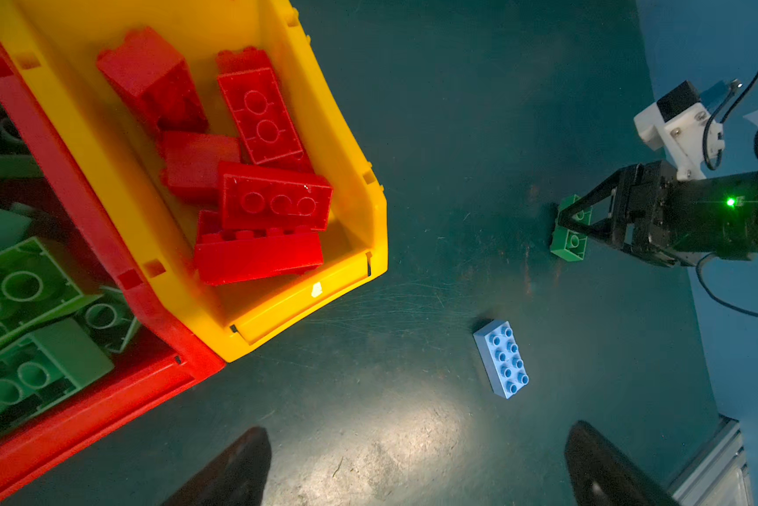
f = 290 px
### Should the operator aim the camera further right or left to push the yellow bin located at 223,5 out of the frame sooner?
right

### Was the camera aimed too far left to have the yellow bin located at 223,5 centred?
no

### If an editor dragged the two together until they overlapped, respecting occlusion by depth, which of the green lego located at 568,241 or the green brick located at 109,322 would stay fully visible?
the green brick

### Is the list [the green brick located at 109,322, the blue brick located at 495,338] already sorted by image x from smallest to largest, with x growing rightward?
yes

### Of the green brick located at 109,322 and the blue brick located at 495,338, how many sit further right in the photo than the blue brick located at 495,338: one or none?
none

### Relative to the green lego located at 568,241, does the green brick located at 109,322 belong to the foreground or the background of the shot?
the foreground

